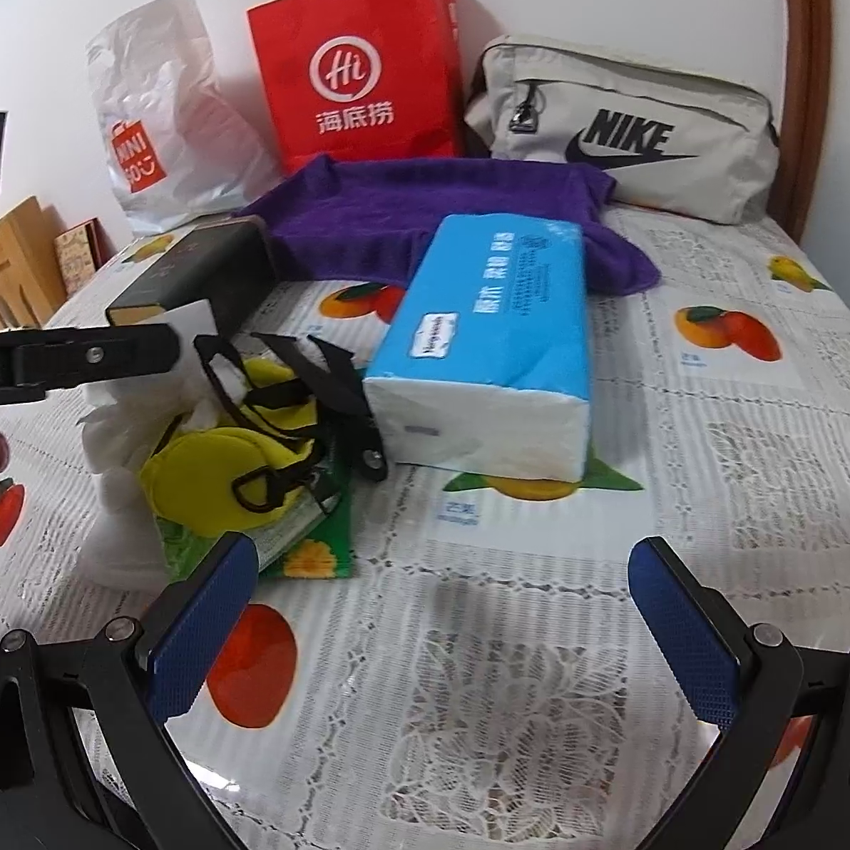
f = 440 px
How do I get the red paper bag at <360, 66> to the location of the grey Nike pouch at <689, 143>? Answer in camera directions: left/right, up/down, forward/back.
A. 14 inches to the right; 5 inches down; 2 inches back B. 14 inches to the left; 5 inches down; 2 inches back C. 14 inches to the right; 5 inches up; 2 inches back D. 14 inches to the left; 5 inches up; 2 inches back
Answer: A.
From where the camera sits, is the red paper bag at <360, 66> closer or farther than the blue tissue pack?
A. closer B. farther
Answer: B.
Would the gripper, opening to 7 inches, be too small for the blue tissue pack?
A. No B. Yes
Answer: A.
The blue tissue pack: which way does the grey Nike pouch have to move to get there, right or left?
A. right B. left
Answer: B.
